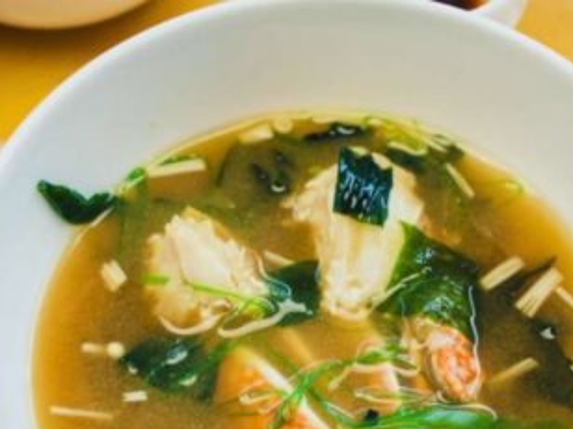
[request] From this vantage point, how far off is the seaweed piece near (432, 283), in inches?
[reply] Roughly 9.5 in.
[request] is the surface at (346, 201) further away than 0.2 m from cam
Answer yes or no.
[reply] yes
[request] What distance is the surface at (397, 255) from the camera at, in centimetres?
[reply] Its depth is about 24.2 cm.
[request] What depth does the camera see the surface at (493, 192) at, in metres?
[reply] That's 0.251 m.
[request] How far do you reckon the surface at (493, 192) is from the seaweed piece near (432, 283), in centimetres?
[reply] Best guess: 2.1 cm.
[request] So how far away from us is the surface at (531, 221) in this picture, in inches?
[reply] Its depth is about 9.7 in.
